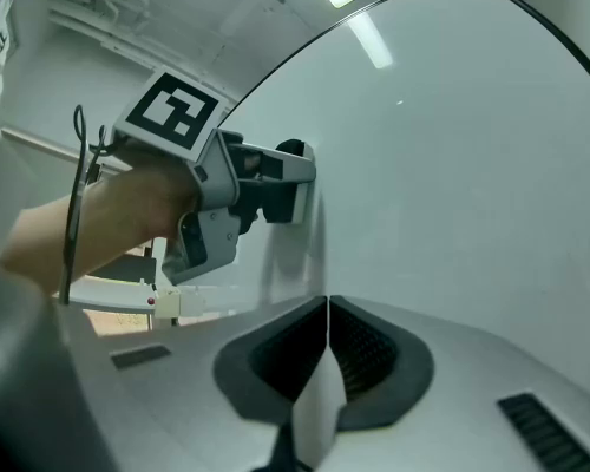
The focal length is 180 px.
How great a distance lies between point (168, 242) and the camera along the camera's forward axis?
0.175m

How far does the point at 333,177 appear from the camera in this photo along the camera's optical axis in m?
0.194

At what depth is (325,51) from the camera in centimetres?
24.1

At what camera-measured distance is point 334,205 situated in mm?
188

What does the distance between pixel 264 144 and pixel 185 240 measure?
10.04 inches

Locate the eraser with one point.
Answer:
(293, 185)

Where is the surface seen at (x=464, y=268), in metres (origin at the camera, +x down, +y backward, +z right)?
(0.029, -0.097, 0.122)

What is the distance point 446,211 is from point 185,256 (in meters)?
0.219

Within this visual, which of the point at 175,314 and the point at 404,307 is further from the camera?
the point at 175,314

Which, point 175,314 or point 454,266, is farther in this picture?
point 175,314

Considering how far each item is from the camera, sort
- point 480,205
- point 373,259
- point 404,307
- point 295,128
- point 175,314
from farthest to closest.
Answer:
point 175,314 > point 295,128 > point 373,259 > point 404,307 > point 480,205

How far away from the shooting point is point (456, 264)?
0.101 meters

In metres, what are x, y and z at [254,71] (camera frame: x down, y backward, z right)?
(-2.184, -1.815, -0.654)

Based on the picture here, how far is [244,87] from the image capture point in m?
2.053

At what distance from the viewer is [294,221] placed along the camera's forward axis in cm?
21.3

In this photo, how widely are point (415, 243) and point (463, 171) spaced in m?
0.072

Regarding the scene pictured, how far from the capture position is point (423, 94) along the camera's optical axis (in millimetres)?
118

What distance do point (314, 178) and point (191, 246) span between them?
0.152 metres
